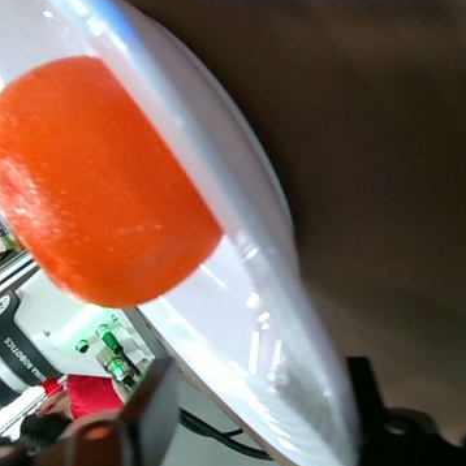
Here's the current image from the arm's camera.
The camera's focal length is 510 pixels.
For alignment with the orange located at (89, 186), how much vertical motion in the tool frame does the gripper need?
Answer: 2.6 inches up.
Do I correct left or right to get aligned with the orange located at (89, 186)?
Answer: Left.
